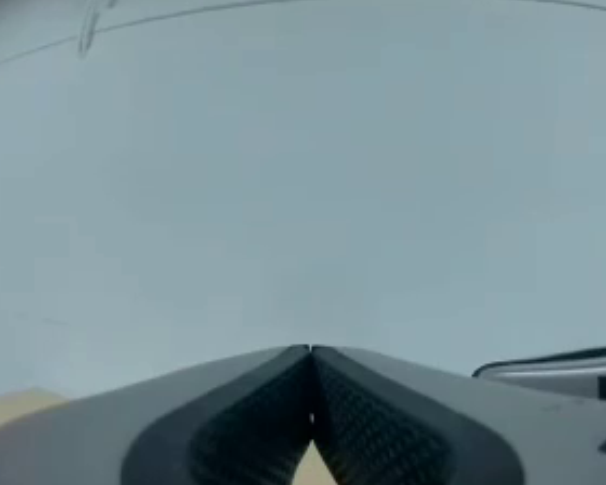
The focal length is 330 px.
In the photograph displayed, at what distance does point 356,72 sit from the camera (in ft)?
3.082

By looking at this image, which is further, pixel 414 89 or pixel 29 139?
pixel 29 139

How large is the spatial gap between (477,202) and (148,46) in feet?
4.225

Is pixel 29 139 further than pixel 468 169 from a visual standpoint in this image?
Yes

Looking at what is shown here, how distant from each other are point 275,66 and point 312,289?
0.721 m

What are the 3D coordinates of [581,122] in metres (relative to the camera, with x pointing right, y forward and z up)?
(0.923, 0.830, 0.363)

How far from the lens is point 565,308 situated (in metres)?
0.775

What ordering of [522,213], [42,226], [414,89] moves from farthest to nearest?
[42,226]
[414,89]
[522,213]

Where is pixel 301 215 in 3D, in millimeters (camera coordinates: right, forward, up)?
(-3, 892, 73)

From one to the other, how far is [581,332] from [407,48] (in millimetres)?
1026

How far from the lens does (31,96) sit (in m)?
1.100

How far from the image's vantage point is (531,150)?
0.842m

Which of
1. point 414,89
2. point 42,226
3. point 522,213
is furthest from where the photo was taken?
point 42,226

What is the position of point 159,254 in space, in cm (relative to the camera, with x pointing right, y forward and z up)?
(-42.0, 92.2, -4.3)

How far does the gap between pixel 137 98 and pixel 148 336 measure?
31.53 inches

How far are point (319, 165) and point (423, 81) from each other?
440 mm

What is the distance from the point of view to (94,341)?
2.978ft

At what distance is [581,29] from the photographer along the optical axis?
86.9cm

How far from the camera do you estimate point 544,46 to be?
878 millimetres

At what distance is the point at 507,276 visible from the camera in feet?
2.651

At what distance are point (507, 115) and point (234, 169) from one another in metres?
0.863

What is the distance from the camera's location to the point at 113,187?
974 millimetres
